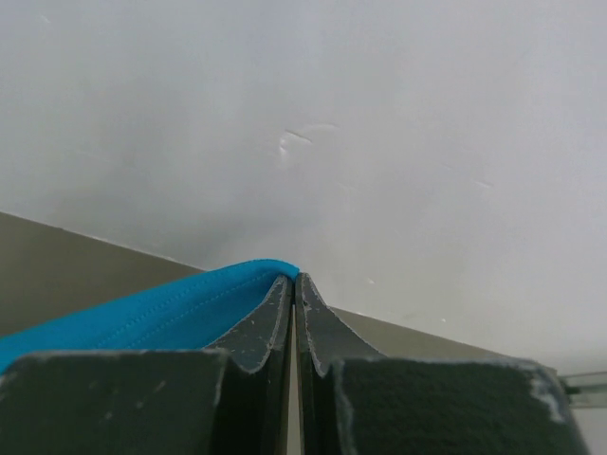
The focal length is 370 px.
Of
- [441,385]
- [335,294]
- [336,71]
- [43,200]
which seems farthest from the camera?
[335,294]

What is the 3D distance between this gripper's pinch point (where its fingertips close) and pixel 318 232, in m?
0.081

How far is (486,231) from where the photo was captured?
0.203m

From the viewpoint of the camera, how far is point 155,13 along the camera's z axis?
12.4cm

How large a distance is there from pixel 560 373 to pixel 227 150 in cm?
45.3

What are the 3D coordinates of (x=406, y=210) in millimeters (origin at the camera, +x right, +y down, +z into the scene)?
(55, -10, 197)

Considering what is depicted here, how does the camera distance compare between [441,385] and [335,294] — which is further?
[335,294]

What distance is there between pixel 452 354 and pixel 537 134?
27.0 centimetres

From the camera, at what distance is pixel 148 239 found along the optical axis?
0.264 meters

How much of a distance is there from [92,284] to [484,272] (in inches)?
10.57

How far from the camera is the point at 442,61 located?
0.409 feet

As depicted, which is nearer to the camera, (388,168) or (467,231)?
(388,168)

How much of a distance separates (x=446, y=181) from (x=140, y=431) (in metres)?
0.170

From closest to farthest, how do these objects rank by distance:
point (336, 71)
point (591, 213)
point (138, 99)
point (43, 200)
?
point (336, 71)
point (138, 99)
point (591, 213)
point (43, 200)

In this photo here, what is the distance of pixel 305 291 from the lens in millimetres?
121

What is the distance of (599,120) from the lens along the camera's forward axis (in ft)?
0.445

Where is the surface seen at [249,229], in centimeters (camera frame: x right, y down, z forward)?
(-3.4, -0.1, 23.6)

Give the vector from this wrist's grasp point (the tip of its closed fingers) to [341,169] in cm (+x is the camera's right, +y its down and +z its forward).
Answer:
(2.2, -4.9, 2.7)

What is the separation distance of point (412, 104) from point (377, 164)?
35 millimetres

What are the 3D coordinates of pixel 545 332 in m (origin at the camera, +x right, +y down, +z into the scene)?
(0.209, 0.088, 0.317)

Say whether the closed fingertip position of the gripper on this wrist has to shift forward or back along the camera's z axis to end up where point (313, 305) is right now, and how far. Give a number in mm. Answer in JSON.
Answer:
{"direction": "back", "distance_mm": 41}

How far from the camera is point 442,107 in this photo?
140 millimetres

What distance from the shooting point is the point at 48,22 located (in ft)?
0.435

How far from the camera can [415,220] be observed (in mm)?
203

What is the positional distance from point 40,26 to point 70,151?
0.236 feet

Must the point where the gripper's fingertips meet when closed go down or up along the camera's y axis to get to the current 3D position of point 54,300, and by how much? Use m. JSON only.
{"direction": "down", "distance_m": 0.027}

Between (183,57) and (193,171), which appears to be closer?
(183,57)
